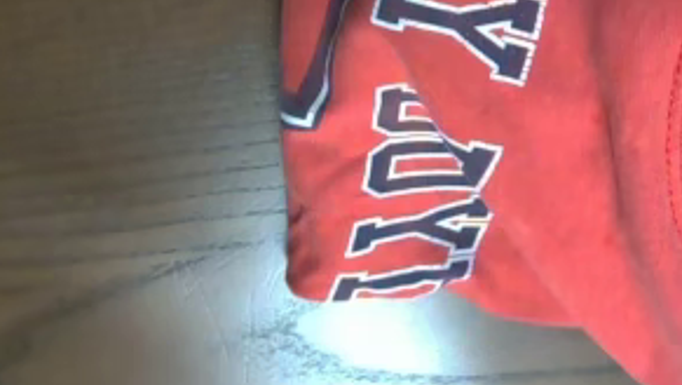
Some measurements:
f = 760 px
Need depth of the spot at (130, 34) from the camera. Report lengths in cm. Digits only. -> 24.4
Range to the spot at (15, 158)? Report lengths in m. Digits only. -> 0.255
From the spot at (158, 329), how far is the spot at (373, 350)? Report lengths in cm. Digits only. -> 7.9
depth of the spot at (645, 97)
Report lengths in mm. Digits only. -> 178
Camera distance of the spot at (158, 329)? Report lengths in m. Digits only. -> 0.278
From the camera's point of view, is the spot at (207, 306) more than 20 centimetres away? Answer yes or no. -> Yes.
